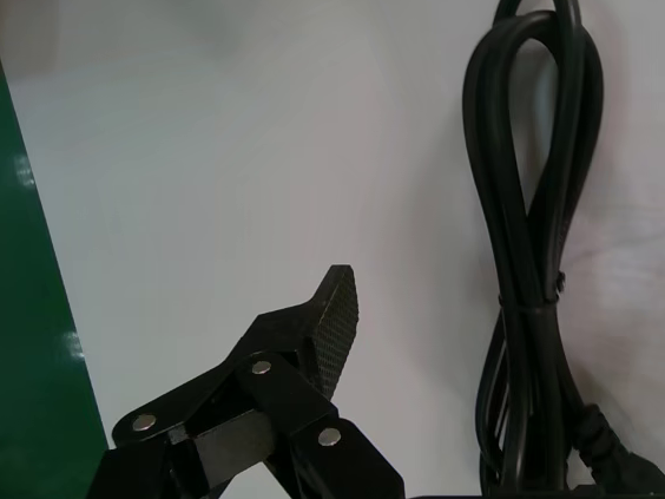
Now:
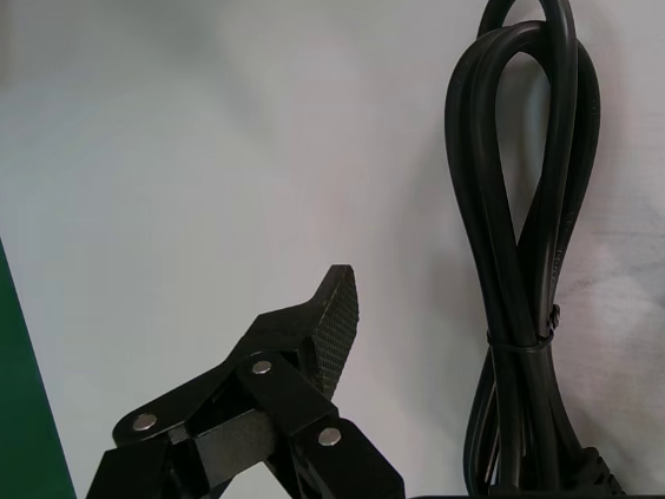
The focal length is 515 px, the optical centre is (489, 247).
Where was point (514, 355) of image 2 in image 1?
[523, 316]
